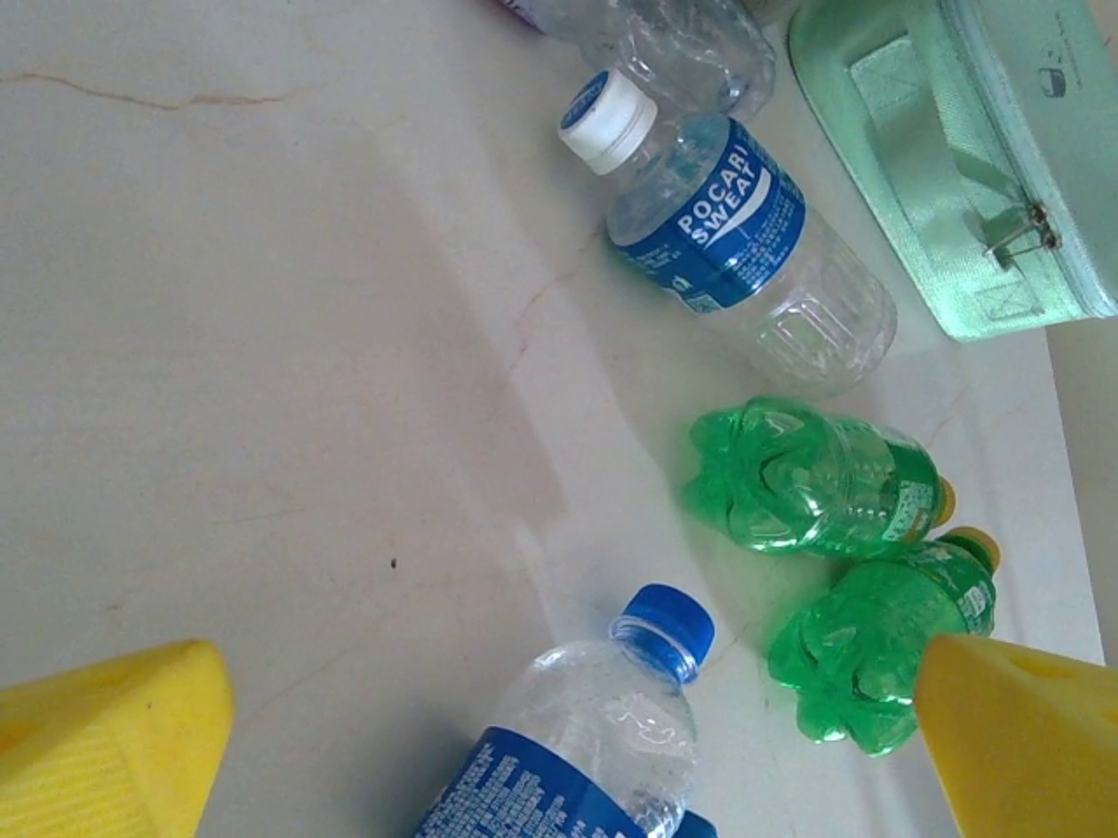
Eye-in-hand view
Any idea how wide the Pocari Sweat bottle located at (708, 217) is? (in mm) Leave out the unit.
58

